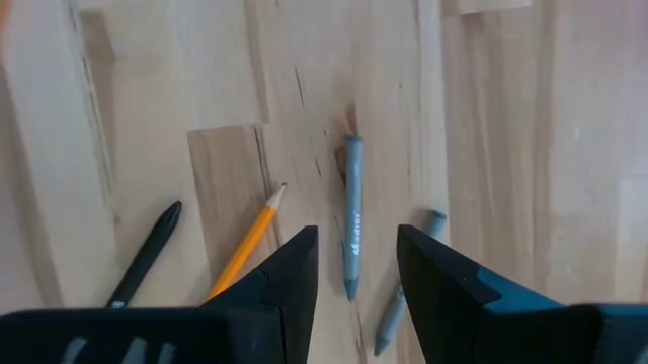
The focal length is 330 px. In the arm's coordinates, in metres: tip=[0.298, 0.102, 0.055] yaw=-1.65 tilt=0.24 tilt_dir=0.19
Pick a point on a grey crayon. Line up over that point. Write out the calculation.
Grey crayon: at (351, 216)
Where the gripper would land: (358, 203)
Error right in the image ≈ -0.003 m
Error up in the image ≈ -0.007 m
Image right, in the arm's axes = (cos(yaw), sin(yaw)) = (cos(-1.65), sin(-1.65)) = (-0.079, -0.997)
Image up, in the arm's axes = (-sin(yaw), cos(yaw)) = (0.997, -0.079)
Move = error right × image right + error up × image up = -0.003 × (-0.079, -0.997) + (-0.007) × (0.997, -0.079) = (-0.007, 0.004) m
New position = tip + move = (0.298, 0.102) + (-0.007, 0.004) = (0.291, 0.106) m
Distance to move = √((-0.007)² + 0.004²) = 0.008 m
Already lined up (within 0.02 m)? 0.008 < 0.02, so yes
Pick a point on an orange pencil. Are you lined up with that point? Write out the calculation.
Orange pencil: at (245, 243)
Where the gripper would land: (358, 203)
Error right in the image ≈ -0.059 m
Error up in the image ≈ -0.021 m
Image right, in the arm's axes = (cos(yaw), sin(yaw)) = (cos(-1.65), sin(-1.65)) = (-0.079, -0.997)
Image up, in the arm's axes = (-sin(yaw), cos(yaw)) = (0.997, -0.079)
Move = error right × image right + error up × image up = -0.059 × (-0.079, -0.997) + (-0.021) × (0.997, -0.079) = (-0.016, 0.060) m
New position = tip + move = (0.298, 0.102) + (-0.016, 0.060) = (0.282, 0.162) m
Distance to move = √((-0.016)² + 0.060²) = 0.062 m
Lined up (within 0.02 m)? 0.062 ≥ 0.02, so no
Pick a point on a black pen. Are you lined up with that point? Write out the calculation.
Black pen: at (145, 254)
Where the gripper would land: (358, 203)
Error right in the image ≈ -0.112 m
Error up in the image ≈ -0.027 m
Image right, in the arm's axes = (cos(yaw), sin(yaw)) = (cos(-1.65), sin(-1.65)) = (-0.079, -0.997)
Image up, in the arm's axes = (-sin(yaw), cos(yaw)) = (0.997, -0.079)
Move = error right × image right + error up × image up = -0.112 × (-0.079, -0.997) + (-0.027) × (0.997, -0.079) = (-0.018, 0.114) m
New position = tip + move = (0.298, 0.102) + (-0.018, 0.114) = (0.280, 0.216) m
Distance to move = √((-0.018)² + 0.114²) = 0.115 m
Lined up (within 0.02 m)? 0.115 ≥ 0.02, so no
